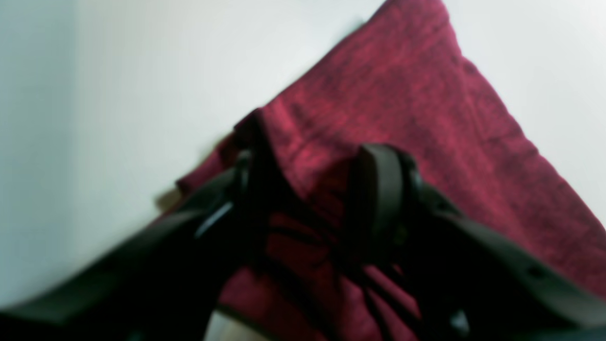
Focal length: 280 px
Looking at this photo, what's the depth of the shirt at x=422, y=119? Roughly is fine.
Measured from the camera, the shirt at x=422, y=119 is 15 cm away.
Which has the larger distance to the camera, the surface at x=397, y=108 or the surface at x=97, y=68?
Comparing the surface at x=397, y=108 with the surface at x=97, y=68, the object at greater depth is the surface at x=397, y=108.
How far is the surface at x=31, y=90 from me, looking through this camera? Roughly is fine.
The distance from the camera to the surface at x=31, y=90 is 10 cm.
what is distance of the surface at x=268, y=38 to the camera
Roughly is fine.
The surface at x=268, y=38 has a depth from the camera of 13 cm.
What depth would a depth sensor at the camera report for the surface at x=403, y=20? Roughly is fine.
The surface at x=403, y=20 sits 15 cm from the camera.
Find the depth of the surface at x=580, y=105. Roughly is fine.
The surface at x=580, y=105 appears at a camera distance of 19 cm.
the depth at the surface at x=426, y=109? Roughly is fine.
The range from the camera to the surface at x=426, y=109 is 15 cm.
